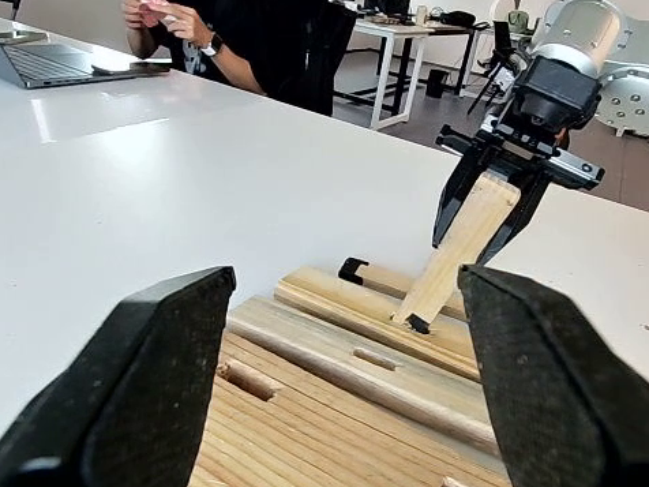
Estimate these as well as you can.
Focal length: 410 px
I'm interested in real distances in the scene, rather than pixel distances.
Query: Distance, point column 212, row 314 to point column 460, row 259?
Result: 204 mm
Query: Work out how much farther point column 460, row 259 lies from the camera than point column 421, row 483 does.
Result: 63 mm
Query: Give the depth of point column 351, row 465 relative to the camera.
Result: 199 mm
Query: How far is point column 190, row 396 away from point column 421, row 483?
Result: 165 mm
Query: Is point column 190, row 396 more distant from the camera than 100 mm? (Y/N)
Result: N
Query: What is the depth value of point column 128, row 143?
Result: 559 mm
Query: i need the depth for point column 265, row 429
Result: 210 mm
Query: Does the gap between the lens and point column 212, row 314 exceed 70 mm? (Y/N)
Result: Y
